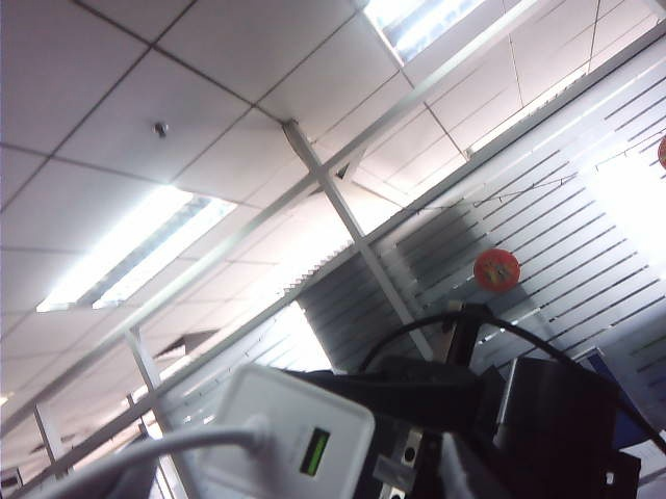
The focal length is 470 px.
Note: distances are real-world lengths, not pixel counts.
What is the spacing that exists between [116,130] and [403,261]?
3.919ft

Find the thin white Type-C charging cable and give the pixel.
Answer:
(156, 448)

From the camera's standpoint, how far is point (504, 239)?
1.806m

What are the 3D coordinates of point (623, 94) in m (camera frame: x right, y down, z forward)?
(1.006, -0.561, 1.696)

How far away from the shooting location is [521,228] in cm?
178.5

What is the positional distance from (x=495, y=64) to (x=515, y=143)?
3.460 feet

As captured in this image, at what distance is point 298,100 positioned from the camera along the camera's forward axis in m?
2.064

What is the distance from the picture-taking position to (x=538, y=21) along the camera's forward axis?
2499mm

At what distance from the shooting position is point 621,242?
164.4 centimetres

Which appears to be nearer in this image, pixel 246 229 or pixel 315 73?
pixel 315 73

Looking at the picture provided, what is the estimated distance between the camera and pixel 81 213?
1.983 m

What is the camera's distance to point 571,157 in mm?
1741

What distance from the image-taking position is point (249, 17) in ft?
5.156

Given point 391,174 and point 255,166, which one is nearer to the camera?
point 255,166

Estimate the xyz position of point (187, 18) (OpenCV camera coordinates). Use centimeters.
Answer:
(-47.4, -71.6, 146.1)

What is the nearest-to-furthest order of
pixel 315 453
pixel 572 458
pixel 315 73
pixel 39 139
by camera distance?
pixel 315 453, pixel 572 458, pixel 39 139, pixel 315 73

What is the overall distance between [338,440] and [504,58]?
9.516ft

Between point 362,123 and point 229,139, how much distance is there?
2.491 feet
